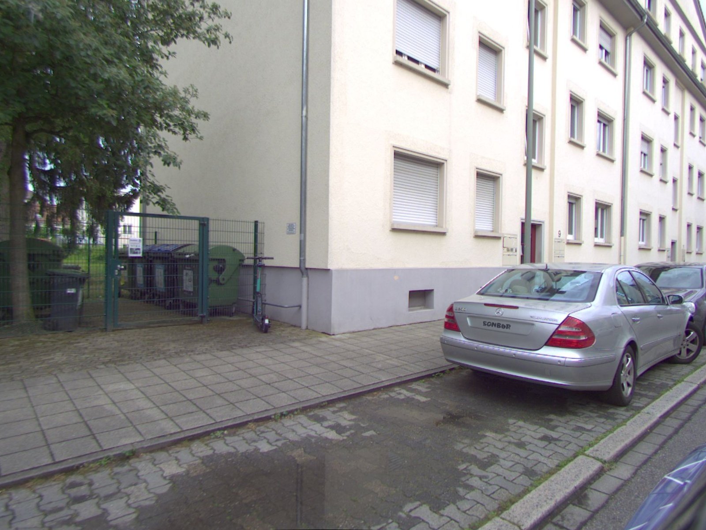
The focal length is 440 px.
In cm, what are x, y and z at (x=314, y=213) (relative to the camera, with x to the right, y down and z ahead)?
(-68, -88, 767)

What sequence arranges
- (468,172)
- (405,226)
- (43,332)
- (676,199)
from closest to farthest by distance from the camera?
(43,332), (405,226), (468,172), (676,199)

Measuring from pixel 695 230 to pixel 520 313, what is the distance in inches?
1055

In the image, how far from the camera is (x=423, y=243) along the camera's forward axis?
9.13m

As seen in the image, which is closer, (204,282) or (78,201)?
(204,282)

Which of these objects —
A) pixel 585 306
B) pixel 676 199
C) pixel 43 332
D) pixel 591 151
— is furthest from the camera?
pixel 676 199

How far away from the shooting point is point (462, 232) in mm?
10123

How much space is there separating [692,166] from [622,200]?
10372mm

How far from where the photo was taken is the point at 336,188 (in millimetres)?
7475

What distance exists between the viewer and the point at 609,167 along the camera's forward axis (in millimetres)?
16381

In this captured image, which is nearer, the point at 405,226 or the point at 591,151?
the point at 405,226

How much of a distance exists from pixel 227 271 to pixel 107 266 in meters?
2.30

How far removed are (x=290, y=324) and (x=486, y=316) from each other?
4208 millimetres

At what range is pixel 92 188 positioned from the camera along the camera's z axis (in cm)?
1451

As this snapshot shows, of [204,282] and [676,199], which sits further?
[676,199]

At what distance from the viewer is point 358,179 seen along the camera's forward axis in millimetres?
7847

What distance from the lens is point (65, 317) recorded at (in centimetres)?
644

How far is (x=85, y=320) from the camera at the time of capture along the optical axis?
7.77 m

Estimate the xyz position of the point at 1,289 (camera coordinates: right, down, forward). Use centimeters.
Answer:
(-602, 41, 715)

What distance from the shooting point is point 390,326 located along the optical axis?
8.28 meters

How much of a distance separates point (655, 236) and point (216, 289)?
19.4 meters

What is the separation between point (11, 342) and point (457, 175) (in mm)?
8692

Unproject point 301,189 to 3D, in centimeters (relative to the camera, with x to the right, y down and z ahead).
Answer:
(-94, -130, 778)
